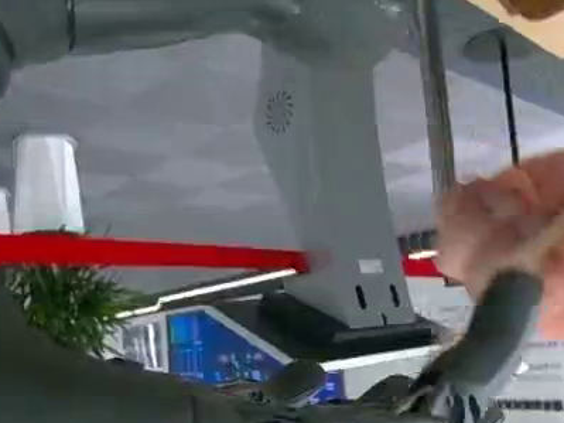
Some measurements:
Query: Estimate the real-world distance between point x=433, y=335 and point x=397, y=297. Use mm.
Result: 119 mm
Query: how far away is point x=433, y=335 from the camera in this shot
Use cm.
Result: 126.7 cm
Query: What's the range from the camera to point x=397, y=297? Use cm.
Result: 125.4 cm
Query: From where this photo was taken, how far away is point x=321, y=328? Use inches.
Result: 45.5 in
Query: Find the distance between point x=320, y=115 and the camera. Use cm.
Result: 128.8 cm
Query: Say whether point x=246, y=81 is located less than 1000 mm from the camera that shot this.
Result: nope
